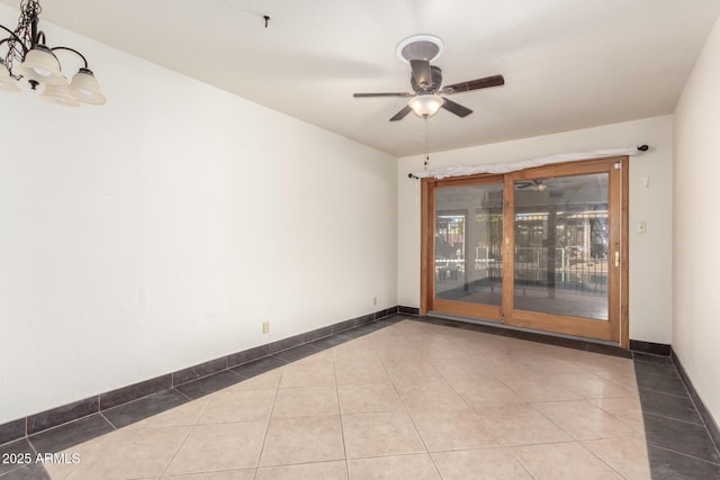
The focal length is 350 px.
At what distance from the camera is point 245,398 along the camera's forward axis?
8.81ft

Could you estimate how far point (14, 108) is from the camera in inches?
83.4

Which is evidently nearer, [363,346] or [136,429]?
[136,429]

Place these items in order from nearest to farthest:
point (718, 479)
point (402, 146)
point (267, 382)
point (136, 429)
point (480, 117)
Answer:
point (718, 479), point (136, 429), point (267, 382), point (480, 117), point (402, 146)

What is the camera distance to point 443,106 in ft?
9.07

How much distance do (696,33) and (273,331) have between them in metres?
4.18

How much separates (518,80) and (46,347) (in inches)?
158

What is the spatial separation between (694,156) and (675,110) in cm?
121

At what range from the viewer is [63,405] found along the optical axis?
231 centimetres

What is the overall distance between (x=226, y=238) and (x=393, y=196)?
3.08 m

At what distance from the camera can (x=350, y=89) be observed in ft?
10.3

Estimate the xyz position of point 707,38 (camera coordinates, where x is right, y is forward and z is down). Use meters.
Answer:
(2.32, 2.32, -1.35)

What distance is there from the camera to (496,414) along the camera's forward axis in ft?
8.09

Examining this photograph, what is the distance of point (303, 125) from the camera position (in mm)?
4074

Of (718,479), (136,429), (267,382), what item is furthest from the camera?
(267,382)

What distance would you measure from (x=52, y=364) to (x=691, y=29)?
15.3 feet

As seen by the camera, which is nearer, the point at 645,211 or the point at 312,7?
the point at 312,7

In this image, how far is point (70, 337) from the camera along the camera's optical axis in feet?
7.65

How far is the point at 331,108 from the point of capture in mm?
3639

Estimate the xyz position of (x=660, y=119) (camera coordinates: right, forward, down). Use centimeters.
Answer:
(327, 378, -131)

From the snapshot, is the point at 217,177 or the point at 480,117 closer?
the point at 217,177

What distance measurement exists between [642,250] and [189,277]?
15.4ft

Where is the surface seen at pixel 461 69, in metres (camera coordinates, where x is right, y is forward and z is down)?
(0.81, 2.78, -1.37)
